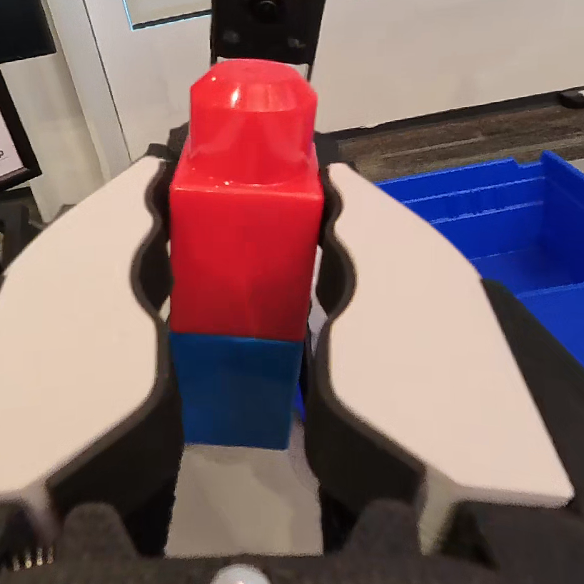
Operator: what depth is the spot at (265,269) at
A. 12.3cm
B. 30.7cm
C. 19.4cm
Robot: A
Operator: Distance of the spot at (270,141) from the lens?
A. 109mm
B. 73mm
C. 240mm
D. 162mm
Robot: A
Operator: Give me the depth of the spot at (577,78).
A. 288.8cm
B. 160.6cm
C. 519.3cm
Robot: A
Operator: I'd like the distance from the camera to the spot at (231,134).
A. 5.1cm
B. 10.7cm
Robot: B
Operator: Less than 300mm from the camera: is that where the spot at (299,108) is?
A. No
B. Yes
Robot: B
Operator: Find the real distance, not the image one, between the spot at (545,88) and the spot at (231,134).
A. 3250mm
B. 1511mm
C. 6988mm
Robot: A
